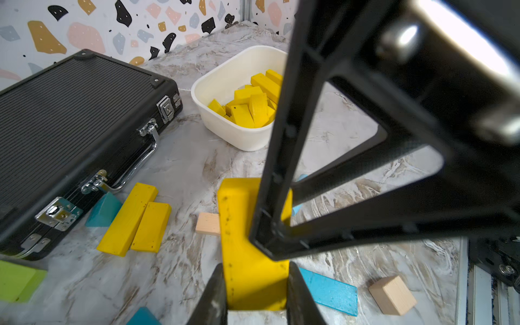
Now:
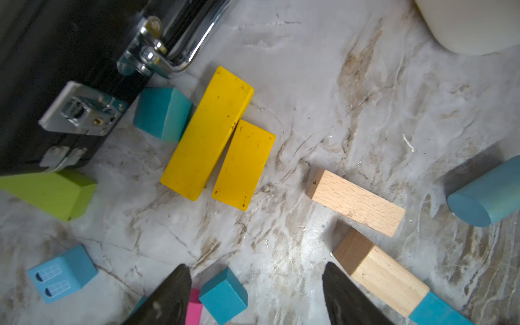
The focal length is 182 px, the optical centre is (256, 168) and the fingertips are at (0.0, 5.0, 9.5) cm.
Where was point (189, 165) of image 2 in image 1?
[116, 233]
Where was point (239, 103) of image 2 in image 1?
[147, 194]
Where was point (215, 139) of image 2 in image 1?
[133, 215]
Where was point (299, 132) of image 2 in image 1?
[187, 201]
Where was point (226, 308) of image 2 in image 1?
out of view
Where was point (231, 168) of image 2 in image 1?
[143, 227]
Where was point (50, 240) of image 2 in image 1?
out of view
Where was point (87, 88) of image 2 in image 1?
[64, 199]
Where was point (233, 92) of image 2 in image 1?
[143, 190]
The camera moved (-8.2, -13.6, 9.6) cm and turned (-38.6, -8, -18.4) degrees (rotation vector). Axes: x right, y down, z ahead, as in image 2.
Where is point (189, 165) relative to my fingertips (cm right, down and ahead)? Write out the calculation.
Same point in image 1: (116, 233)
Lens distortion: small, but non-square pixels can throw off triangulation
Estimated depth ≈ 13.3 cm
Right of the camera = (x - centre x) * depth / focal length = (189 - 256) * 13.3 / 182 = -4.9 cm
Down from the camera = (y - centre y) * depth / focal length = (165 - 168) * 13.3 / 182 = -0.2 cm
Offset = (right, down, depth) - fingertips = (-4.9, -0.2, 13.3) - (0.0, 5.0, 9.5) = (-4.9, -5.2, 3.8) cm
Would closing now pinch that exact spot? no
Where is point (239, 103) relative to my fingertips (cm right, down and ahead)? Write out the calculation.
Same point in image 1: (147, 194)
Lens distortion: small, but non-square pixels can throw off triangulation
Estimated depth ≈ 12.9 cm
Right of the camera ≈ -1.3 cm
Down from the camera ≈ -4.3 cm
Offset = (right, down, depth) - fingertips = (-1.3, -4.3, 12.9) - (0.0, 5.0, 9.5) = (-1.3, -9.3, 3.4) cm
Would closing now pinch that exact spot? no
